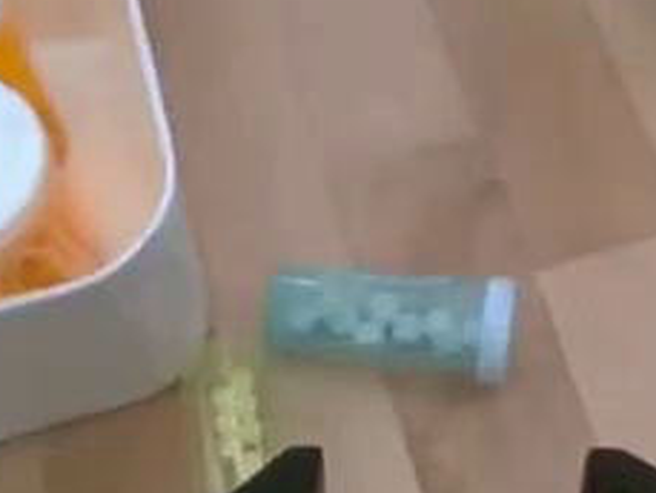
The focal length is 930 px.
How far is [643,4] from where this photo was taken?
29.4 centimetres

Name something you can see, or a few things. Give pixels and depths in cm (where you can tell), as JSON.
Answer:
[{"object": "teal bottle", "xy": [391, 325], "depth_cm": 23.5}, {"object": "bin", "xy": [127, 219]}]

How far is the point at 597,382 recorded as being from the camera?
0.786ft

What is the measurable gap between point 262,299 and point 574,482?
9.6cm

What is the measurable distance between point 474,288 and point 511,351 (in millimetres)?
26

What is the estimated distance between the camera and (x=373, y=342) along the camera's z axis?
0.235 meters

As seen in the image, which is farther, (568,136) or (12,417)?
(568,136)

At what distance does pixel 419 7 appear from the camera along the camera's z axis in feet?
0.984

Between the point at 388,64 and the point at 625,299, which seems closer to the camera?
the point at 625,299

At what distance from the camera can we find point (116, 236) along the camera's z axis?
26.0 centimetres

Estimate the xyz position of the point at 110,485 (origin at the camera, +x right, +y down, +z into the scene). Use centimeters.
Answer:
(-5.6, 6.2, 23.6)

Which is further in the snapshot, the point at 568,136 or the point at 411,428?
the point at 568,136

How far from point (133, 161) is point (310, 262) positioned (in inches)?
2.33

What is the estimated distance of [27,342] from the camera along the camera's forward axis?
197 millimetres

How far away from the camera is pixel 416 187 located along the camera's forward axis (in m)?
0.270

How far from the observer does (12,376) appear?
0.209m

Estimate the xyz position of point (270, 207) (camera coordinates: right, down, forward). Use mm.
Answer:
(-16, -11, 270)

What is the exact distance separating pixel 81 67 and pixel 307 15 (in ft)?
0.234
